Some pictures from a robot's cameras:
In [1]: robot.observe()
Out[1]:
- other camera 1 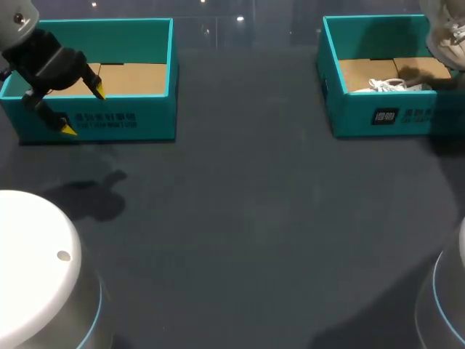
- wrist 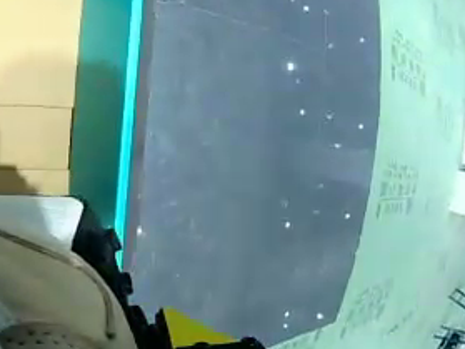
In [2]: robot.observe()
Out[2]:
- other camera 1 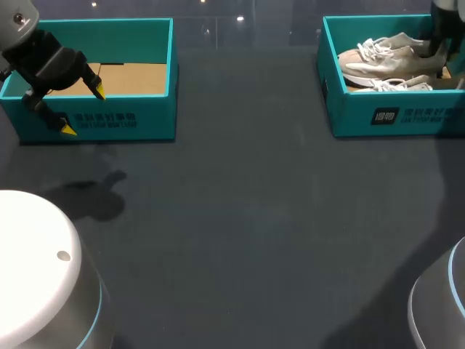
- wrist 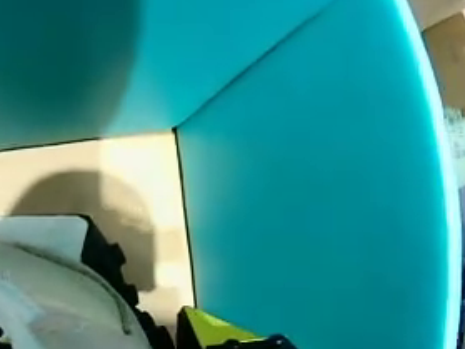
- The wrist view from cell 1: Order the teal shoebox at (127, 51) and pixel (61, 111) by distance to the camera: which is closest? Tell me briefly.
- Should be the teal shoebox at (127, 51).
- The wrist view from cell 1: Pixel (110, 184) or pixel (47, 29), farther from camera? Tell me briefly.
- The more distant is pixel (47, 29).
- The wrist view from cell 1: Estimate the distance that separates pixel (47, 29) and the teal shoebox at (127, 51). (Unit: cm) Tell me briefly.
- Roughly 14.4 centimeters in a straight line.
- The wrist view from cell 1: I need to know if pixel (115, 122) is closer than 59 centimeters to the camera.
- Yes
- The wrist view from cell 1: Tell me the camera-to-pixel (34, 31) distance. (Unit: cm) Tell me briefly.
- 30.1 centimeters from the camera.
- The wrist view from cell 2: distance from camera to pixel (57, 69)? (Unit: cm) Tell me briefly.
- I'd say 8.3 centimeters.
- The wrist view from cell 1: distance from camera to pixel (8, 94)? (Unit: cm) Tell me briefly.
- The camera is 29.7 centimeters from pixel (8, 94).
